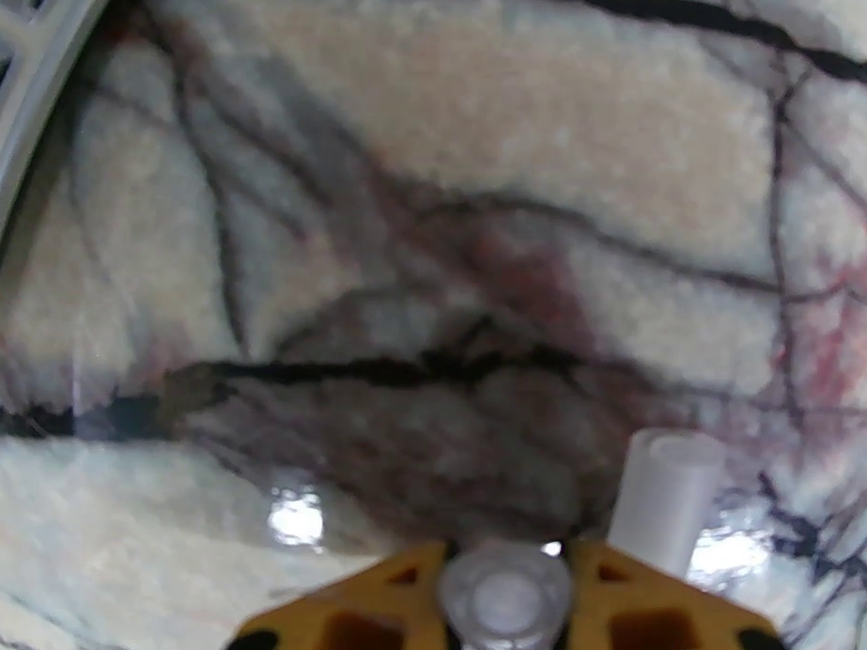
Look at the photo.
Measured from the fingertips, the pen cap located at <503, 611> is 0.03 m away.
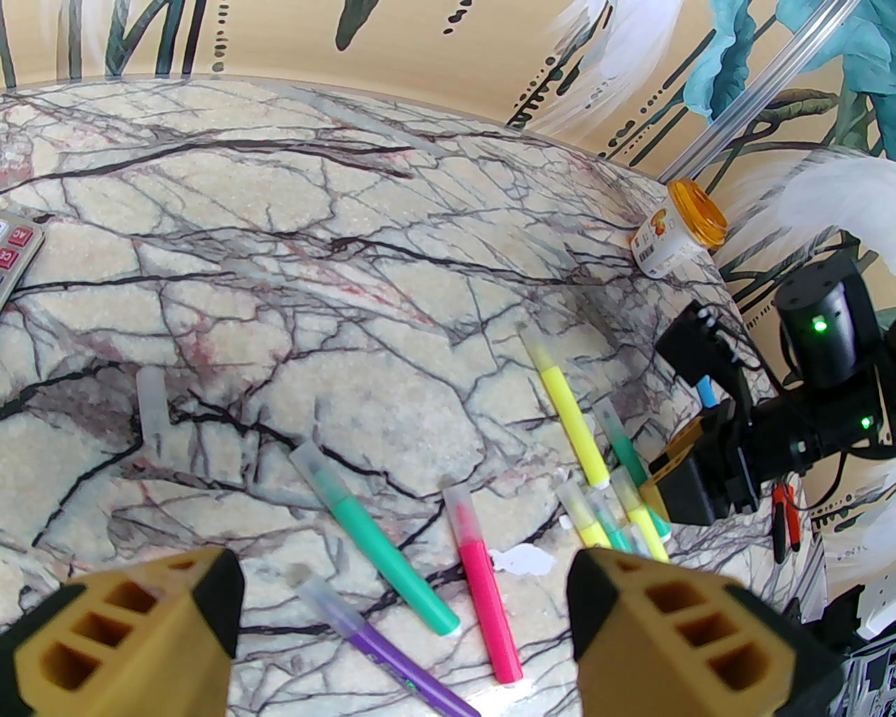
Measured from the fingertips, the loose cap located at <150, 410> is 0.18 m away.
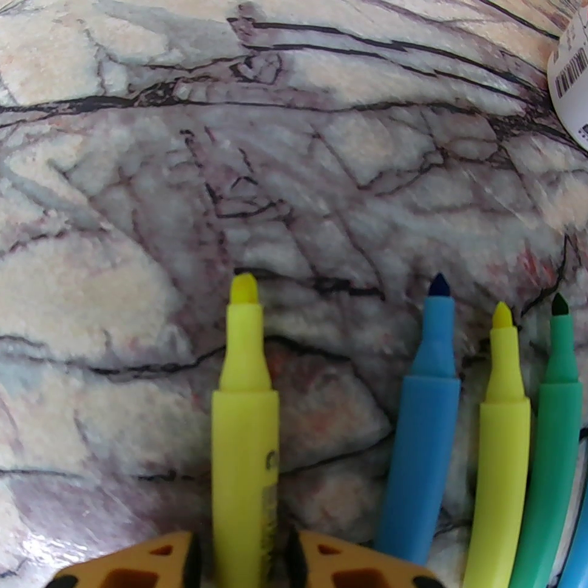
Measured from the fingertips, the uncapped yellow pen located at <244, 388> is 0.03 m away.
